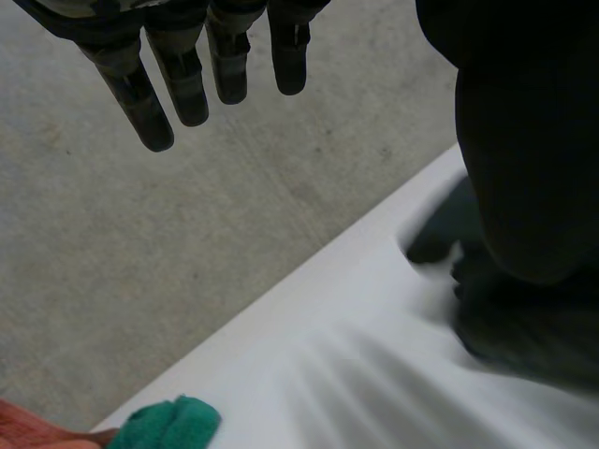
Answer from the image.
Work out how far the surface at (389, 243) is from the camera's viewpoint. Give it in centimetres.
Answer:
49.9
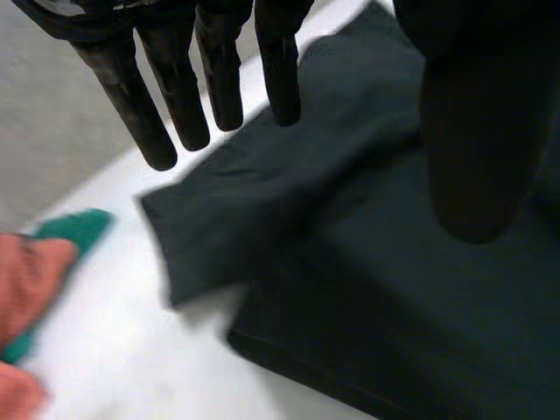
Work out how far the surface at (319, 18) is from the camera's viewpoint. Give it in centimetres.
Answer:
75.5
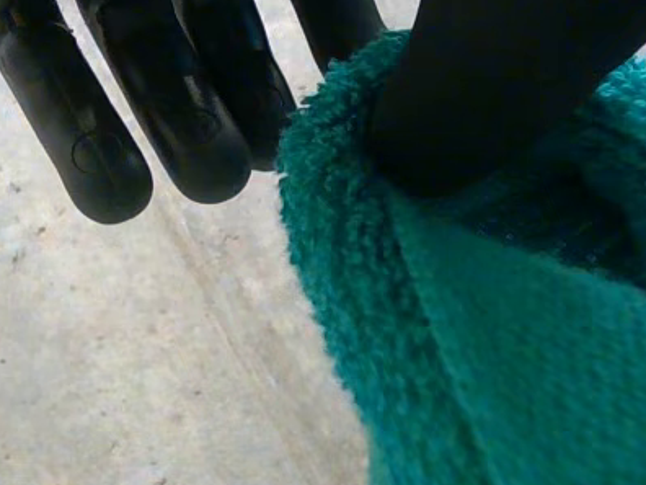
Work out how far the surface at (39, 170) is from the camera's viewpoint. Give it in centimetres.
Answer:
72.8
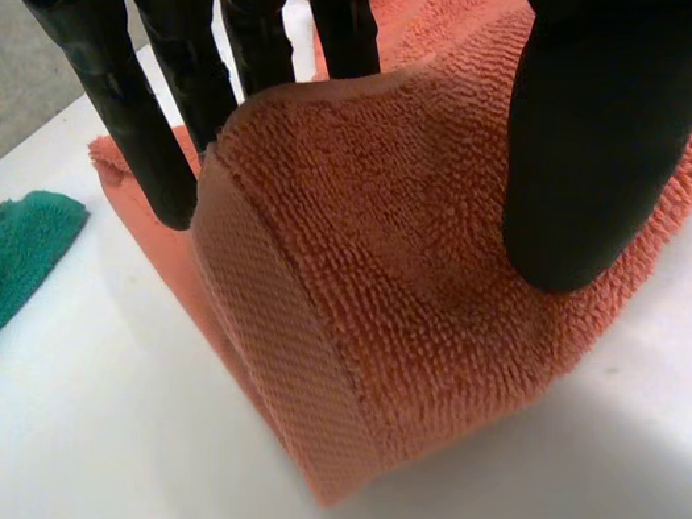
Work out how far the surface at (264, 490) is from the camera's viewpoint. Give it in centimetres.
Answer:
15.4
